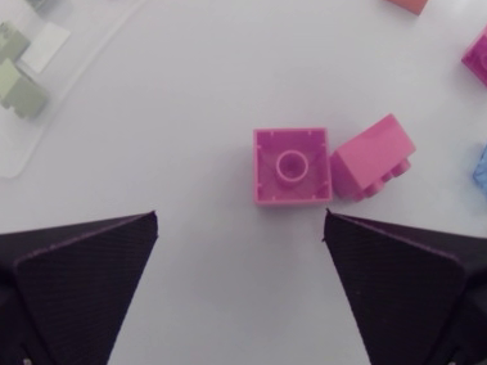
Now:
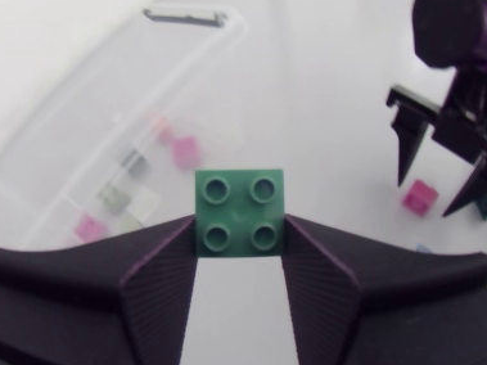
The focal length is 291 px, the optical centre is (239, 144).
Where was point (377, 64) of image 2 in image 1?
out of view
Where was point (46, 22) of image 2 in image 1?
out of view
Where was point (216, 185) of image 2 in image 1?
moved
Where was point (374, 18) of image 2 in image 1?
out of view
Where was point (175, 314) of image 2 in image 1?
on the gripper
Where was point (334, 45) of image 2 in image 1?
out of view
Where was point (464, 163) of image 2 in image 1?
out of view
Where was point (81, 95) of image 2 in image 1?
out of view
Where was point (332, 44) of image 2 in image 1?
out of view
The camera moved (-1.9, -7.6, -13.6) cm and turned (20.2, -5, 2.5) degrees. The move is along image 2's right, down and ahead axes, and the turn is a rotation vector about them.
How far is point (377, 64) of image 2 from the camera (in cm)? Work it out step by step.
In image 1: out of view, so can't triangulate
Estimated depth ≈ 42.6 cm
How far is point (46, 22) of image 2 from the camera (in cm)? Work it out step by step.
In image 1: out of view, so can't triangulate
Estimated depth ≈ 51.4 cm
